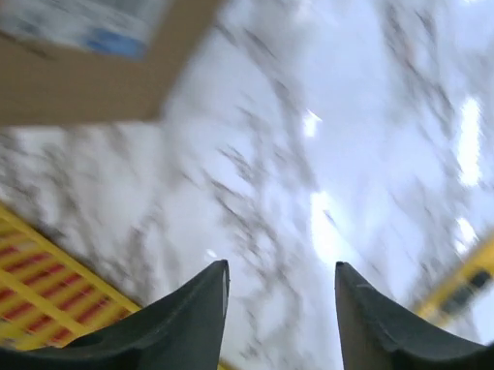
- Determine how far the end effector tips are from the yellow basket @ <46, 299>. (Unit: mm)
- 197 mm in a straight line.
